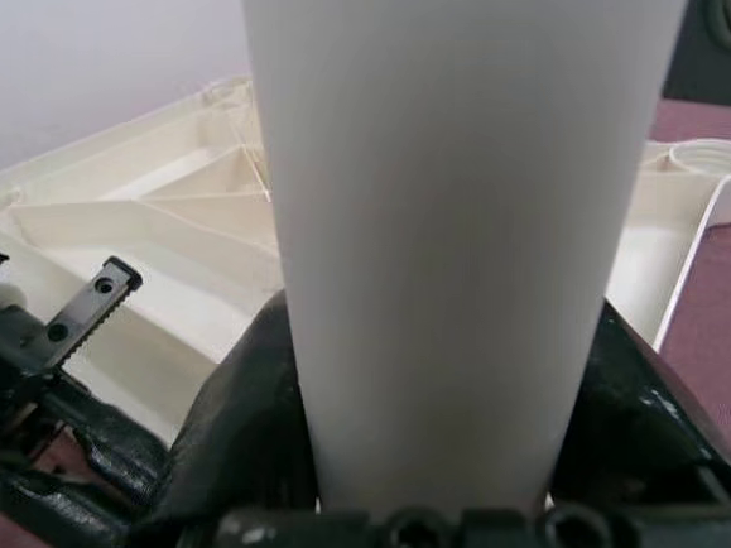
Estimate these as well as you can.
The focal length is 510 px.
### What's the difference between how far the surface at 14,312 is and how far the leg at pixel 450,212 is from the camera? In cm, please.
11.6 cm

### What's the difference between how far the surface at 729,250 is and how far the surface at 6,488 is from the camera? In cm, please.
15.6 cm

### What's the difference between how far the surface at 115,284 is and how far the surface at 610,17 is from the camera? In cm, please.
14.4 cm

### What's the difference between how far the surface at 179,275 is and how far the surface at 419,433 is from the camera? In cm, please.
23.3 cm

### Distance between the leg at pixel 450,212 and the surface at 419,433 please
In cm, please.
2.4 cm

